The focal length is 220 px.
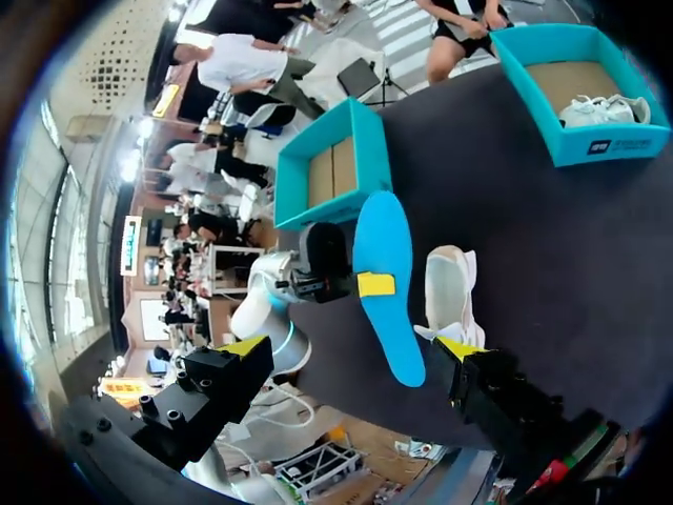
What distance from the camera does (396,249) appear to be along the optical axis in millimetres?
236

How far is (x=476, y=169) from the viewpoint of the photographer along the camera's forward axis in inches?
15.84

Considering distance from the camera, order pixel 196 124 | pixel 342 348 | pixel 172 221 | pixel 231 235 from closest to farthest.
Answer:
pixel 342 348, pixel 231 235, pixel 196 124, pixel 172 221

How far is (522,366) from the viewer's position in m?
0.314

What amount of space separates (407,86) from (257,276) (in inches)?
71.29

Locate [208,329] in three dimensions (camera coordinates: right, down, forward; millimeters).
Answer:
(-1757, 870, 2206)

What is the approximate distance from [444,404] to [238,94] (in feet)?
7.654

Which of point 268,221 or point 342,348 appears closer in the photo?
point 342,348

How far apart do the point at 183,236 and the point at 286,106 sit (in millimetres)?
2087

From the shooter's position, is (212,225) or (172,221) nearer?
(212,225)

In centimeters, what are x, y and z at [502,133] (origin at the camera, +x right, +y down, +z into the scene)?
(33.4, -28.0, 34.9)

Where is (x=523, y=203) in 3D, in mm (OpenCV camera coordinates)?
(342, -111, 336)

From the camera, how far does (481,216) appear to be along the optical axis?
40.2cm

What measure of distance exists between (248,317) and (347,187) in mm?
469

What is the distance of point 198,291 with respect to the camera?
239.9 centimetres

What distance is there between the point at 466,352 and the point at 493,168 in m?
0.455

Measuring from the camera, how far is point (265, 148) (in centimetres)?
300.6

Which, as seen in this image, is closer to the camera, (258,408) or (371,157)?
(371,157)

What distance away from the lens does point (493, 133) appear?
0.363 meters

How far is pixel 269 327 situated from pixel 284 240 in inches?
22.87

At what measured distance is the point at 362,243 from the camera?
0.908 feet

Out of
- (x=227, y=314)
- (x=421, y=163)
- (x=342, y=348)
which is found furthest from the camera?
(x=227, y=314)

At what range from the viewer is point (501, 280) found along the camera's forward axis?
0.370 m
